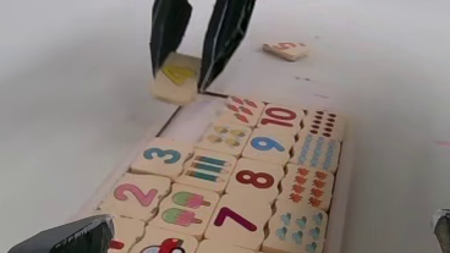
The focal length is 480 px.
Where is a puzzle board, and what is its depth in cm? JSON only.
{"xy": [239, 204], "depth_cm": 25.0}
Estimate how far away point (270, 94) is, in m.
0.361
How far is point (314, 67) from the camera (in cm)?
40.7
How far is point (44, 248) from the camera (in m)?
0.074
